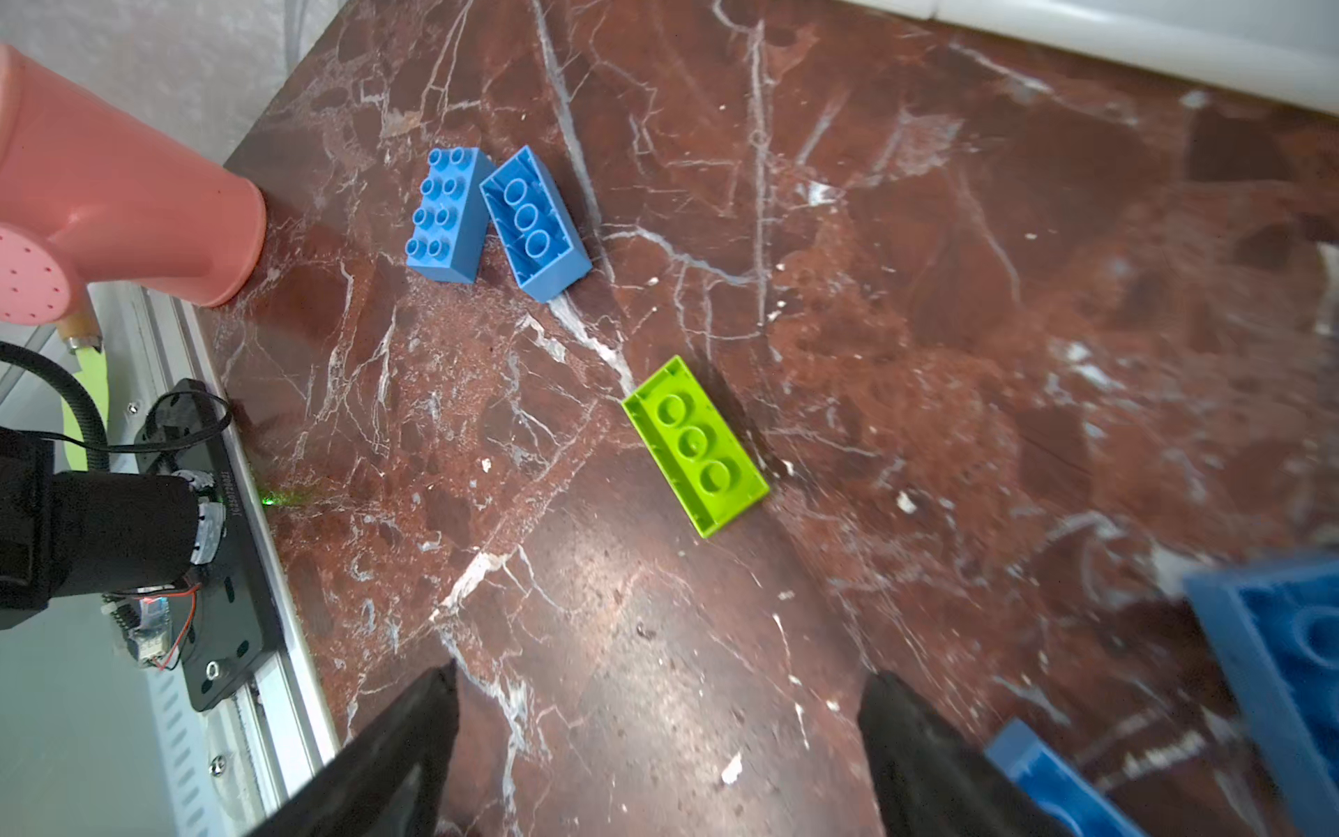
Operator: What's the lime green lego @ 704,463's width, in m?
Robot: The width of the lime green lego @ 704,463 is 0.032 m.
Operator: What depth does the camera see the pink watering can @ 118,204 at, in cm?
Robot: The distance between the lens and the pink watering can @ 118,204 is 26.6 cm.
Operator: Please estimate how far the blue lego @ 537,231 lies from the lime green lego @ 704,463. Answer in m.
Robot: The vector from the blue lego @ 537,231 to the lime green lego @ 704,463 has a length of 0.130 m.
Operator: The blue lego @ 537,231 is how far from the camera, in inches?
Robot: The blue lego @ 537,231 lies at roughly 8.8 in from the camera.
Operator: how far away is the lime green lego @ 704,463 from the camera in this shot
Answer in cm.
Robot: The camera is separated from the lime green lego @ 704,463 by 19.3 cm.
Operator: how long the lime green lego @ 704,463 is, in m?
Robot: The actual length of the lime green lego @ 704,463 is close to 0.065 m.
